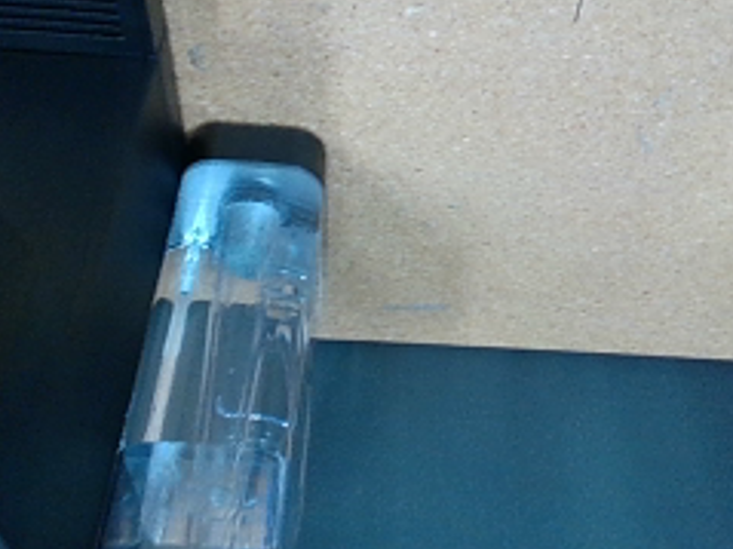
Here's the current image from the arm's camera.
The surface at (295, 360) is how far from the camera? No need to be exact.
46 centimeters
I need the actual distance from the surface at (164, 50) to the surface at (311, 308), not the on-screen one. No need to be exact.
15 centimeters
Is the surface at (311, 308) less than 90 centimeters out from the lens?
yes
